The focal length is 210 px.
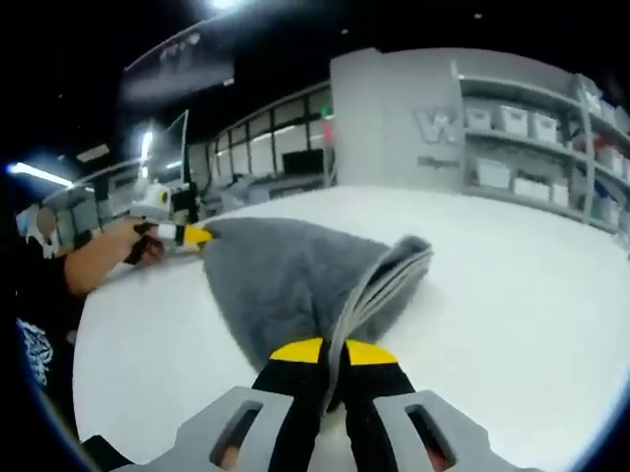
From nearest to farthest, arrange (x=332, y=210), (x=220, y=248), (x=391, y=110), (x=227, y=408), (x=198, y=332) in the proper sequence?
(x=227, y=408) < (x=198, y=332) < (x=220, y=248) < (x=332, y=210) < (x=391, y=110)

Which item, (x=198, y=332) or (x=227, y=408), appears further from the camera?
(x=198, y=332)

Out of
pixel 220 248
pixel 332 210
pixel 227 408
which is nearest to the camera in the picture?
pixel 227 408

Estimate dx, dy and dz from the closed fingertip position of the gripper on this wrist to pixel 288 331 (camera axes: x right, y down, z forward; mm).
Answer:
(-38, 3, 3)

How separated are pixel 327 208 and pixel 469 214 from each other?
41.0 centimetres

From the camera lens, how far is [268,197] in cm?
217.2

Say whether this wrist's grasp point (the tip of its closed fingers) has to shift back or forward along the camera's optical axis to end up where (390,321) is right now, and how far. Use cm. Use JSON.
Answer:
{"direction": "forward", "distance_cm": 4.1}

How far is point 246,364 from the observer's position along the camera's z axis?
0.423 ft

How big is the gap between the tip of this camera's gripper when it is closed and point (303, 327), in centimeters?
2.8

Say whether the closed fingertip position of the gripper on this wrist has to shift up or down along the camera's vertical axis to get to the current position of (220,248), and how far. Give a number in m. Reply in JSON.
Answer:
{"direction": "up", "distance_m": 0.051}

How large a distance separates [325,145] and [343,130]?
321mm

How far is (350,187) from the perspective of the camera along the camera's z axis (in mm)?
1103

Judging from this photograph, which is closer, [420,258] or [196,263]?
[420,258]

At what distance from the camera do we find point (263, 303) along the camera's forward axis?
0.156 meters

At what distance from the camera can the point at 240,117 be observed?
4286 mm

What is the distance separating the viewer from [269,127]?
4072mm

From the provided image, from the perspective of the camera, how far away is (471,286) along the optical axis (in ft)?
0.639

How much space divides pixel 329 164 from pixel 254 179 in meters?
1.019

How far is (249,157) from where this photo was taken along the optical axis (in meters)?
4.750

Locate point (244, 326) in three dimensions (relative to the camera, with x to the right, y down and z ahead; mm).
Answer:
(-67, 65, 149)

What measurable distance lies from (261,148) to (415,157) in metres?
3.652

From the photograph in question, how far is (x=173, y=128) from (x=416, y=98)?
2625 mm

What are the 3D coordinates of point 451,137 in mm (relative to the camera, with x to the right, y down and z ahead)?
(1458, -1293, 1929)

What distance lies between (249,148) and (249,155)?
7.22 inches

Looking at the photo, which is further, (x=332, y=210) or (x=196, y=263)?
(x=332, y=210)

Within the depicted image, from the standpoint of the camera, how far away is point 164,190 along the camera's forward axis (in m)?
0.289

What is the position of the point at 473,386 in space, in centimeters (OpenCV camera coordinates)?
(9.7, 9.4, 8.9)
